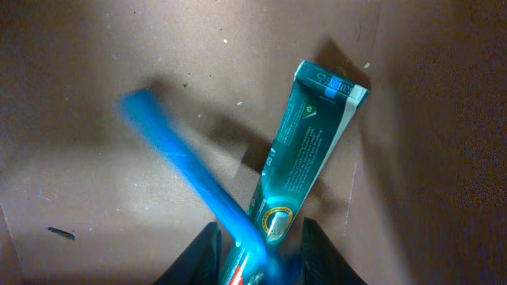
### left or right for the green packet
right

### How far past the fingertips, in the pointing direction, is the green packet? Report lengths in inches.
0.7

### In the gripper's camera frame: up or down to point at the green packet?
up

